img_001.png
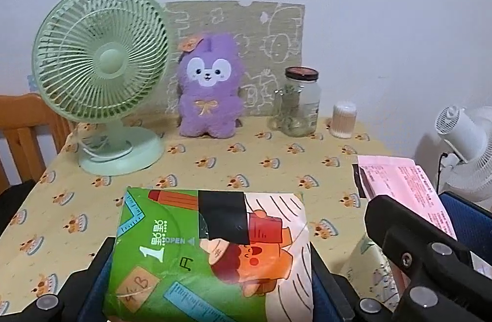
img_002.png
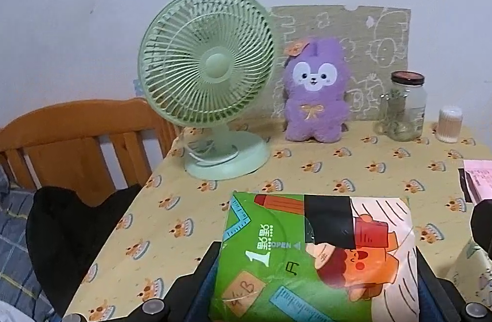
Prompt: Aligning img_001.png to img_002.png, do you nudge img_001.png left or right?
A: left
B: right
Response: B

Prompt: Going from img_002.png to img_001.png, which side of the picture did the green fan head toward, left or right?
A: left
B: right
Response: A

